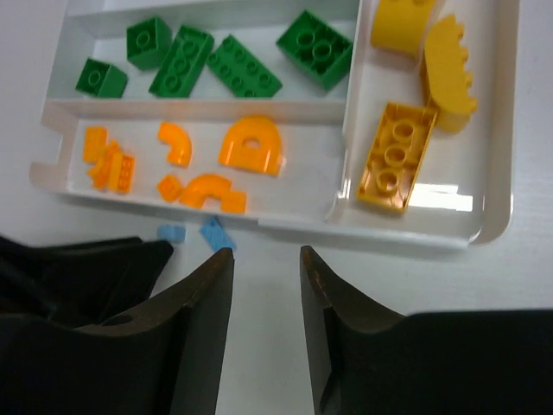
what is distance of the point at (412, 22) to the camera Around 20.2 centimetres.
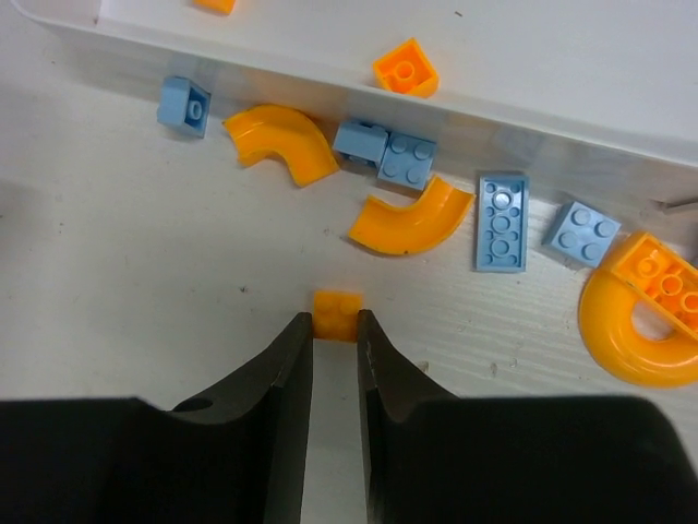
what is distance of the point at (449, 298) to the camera Around 15.0 centimetres.
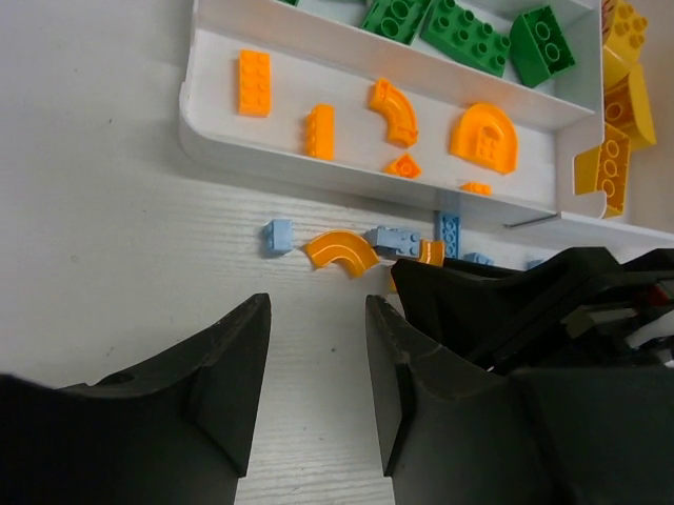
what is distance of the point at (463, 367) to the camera Around 8.2 centimetres.
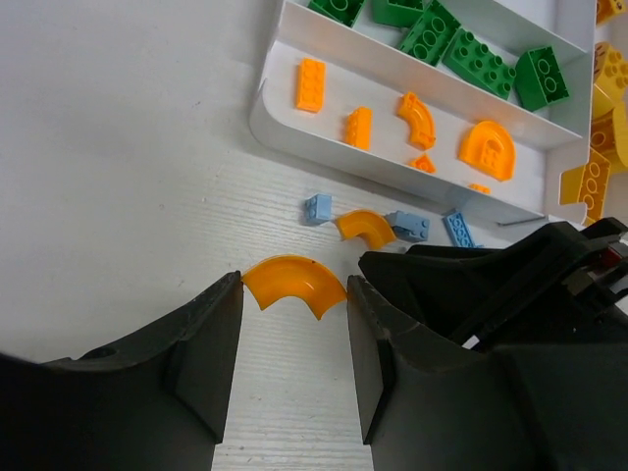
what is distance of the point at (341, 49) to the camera Around 25.9 centimetres.
